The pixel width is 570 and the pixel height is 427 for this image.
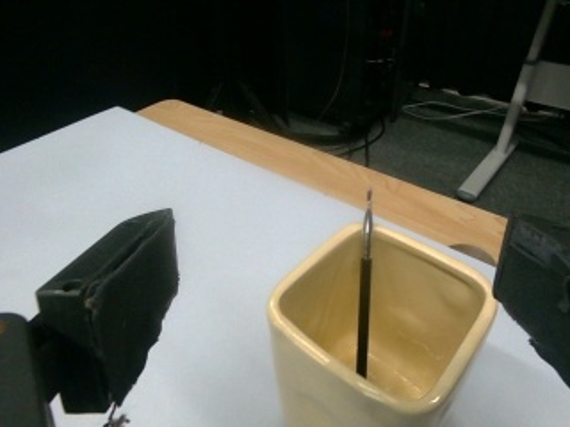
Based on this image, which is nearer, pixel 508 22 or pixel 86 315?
pixel 86 315

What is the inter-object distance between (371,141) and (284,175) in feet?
4.319

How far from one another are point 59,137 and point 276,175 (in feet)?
1.057

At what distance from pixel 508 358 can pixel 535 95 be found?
1.458 metres

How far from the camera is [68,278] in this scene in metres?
0.065

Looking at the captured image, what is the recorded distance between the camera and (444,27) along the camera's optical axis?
1.882m

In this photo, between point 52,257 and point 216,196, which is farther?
point 216,196

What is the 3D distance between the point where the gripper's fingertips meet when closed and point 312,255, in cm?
8.0

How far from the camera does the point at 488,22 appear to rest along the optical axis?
1749 millimetres

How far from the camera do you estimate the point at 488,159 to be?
58.65 inches

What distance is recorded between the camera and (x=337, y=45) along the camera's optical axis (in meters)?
1.443

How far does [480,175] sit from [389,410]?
1467 millimetres

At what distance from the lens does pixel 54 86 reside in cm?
111.3

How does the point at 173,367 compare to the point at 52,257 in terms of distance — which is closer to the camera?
the point at 173,367

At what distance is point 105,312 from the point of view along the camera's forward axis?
0.213 feet

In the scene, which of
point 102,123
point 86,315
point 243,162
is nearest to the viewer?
point 86,315

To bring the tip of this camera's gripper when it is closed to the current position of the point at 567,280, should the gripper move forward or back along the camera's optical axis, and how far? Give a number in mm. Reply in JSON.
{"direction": "back", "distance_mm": 42}

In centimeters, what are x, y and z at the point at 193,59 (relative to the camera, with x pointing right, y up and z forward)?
(-35.6, 60.1, 151.5)

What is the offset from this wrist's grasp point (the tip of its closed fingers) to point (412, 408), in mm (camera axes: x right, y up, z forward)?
(32, -62, 21)

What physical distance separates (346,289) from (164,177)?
0.976 ft

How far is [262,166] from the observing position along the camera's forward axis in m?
0.495

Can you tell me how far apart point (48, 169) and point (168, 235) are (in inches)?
18.51

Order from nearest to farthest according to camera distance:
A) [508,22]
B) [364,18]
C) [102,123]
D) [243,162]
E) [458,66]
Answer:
[243,162] < [102,123] < [364,18] < [508,22] < [458,66]

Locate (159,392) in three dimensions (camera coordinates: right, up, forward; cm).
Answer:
(-8.2, -11.7, 25.5)

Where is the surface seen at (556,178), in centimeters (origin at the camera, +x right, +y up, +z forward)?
(102.7, 13.1, 142.2)

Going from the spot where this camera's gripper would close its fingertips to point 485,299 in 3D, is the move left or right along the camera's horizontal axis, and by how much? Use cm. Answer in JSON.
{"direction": "right", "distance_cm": 7.5}

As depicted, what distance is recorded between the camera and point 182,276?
0.332 meters
